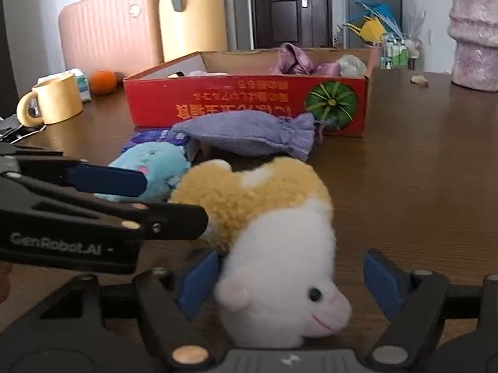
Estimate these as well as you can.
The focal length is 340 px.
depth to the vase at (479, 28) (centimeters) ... 53
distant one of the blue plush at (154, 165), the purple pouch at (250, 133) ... purple pouch
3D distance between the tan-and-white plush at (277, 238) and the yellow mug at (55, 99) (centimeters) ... 58
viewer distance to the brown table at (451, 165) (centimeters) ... 32
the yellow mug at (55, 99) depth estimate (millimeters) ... 509
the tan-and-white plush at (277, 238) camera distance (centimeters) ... 16
